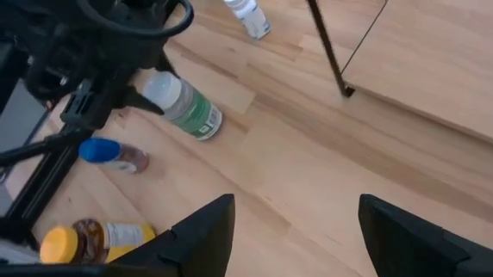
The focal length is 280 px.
**Question:** If we keep only the pixel columns to the right of the white cap at 164,84's center, is the white-capped round bottle at 255,31's center kept?
a) no
b) yes
**Answer:** b

**Question:** From the camera's viewpoint, on which side of the white cap at 164,84 is the white-capped round bottle at 255,31 not located: right or left?
a) right
b) left
**Answer:** b

